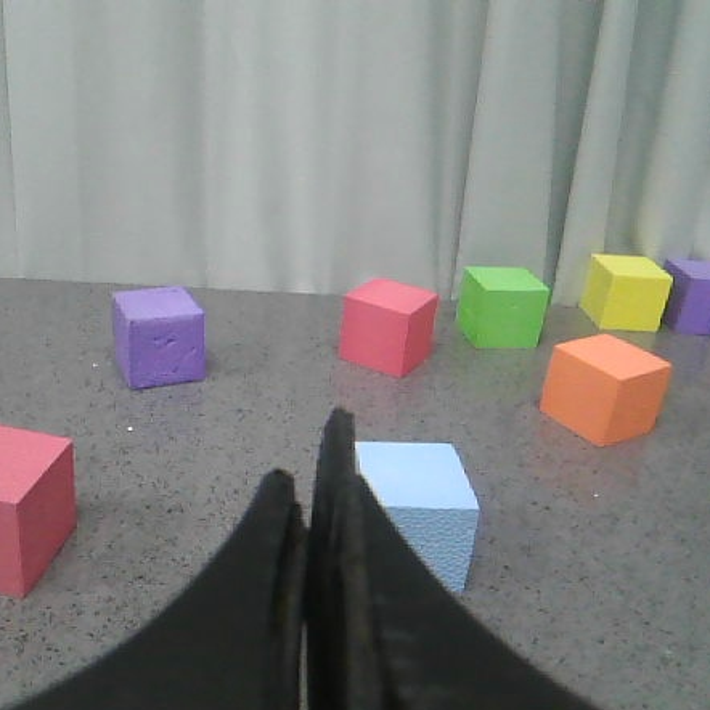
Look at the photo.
<question>will need to grip the red cube at (x=387, y=330), how wide is it
A rough figure will do.</question>
<answer>8 centimetres</answer>
<question>What is the distance between the camera and the red cube at (x=387, y=330)? A rough figure will do.</question>
<answer>65 centimetres</answer>
